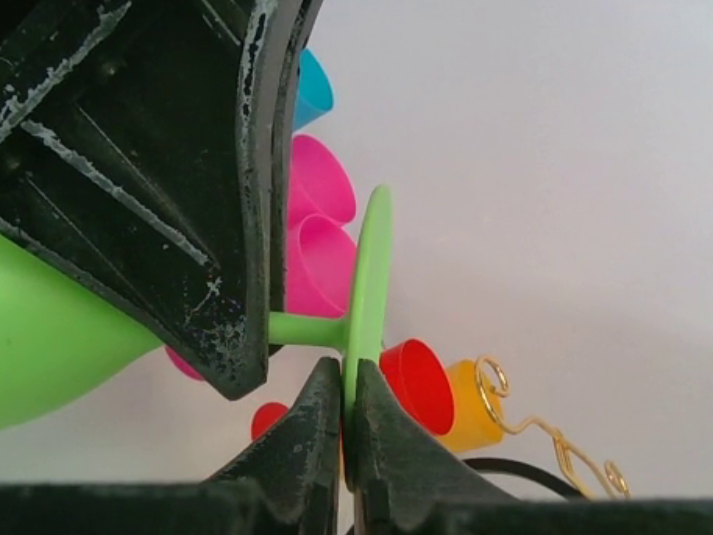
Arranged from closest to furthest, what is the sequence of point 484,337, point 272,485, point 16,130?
1. point 272,485
2. point 16,130
3. point 484,337

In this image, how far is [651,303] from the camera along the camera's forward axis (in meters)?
0.667

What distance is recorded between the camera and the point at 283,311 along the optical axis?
158 mm

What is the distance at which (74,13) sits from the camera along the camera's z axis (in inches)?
3.93

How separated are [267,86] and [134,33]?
0.024m

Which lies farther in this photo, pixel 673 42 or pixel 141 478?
pixel 673 42

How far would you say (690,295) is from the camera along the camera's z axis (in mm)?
647

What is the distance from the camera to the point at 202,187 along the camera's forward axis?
0.124 m

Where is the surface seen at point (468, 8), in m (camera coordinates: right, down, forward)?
(0.138, -0.316, 0.760)

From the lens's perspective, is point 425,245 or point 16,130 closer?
point 16,130

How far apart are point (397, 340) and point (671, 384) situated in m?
0.337

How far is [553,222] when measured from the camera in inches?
28.27

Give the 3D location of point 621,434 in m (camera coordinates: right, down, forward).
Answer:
(0.304, 0.192, 0.687)

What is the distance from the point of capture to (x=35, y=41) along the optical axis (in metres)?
0.102

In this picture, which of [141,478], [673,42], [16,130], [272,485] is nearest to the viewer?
[272,485]

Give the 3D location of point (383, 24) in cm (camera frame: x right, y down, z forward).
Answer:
(3.5, -32.1, 82.2)

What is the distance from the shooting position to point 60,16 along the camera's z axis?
10.0cm

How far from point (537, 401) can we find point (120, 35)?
711 mm

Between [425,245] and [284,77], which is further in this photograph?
[425,245]

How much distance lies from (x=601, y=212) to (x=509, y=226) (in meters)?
0.106

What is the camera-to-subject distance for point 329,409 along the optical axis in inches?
4.22

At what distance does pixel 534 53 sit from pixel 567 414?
42.6 cm

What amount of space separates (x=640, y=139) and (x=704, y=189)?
0.085 meters
